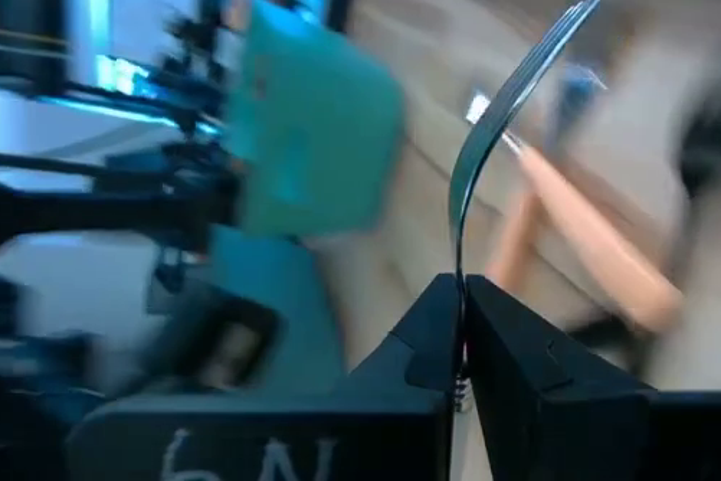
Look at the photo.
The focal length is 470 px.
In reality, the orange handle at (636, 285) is 18 mm wide.
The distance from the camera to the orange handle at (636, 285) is 171 mm.
